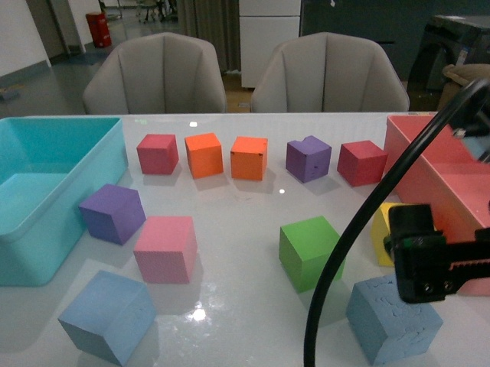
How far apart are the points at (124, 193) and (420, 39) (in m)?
2.65
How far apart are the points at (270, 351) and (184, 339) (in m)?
0.10
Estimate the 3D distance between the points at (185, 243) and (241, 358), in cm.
14.1
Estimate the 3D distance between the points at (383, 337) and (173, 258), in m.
0.23
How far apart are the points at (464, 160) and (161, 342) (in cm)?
33.2
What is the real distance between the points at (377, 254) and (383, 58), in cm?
78.0
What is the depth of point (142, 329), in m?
0.32
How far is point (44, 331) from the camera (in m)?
0.33
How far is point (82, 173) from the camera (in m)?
0.44
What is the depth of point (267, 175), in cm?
60.2
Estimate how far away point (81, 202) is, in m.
0.42
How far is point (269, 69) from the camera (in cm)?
96.7
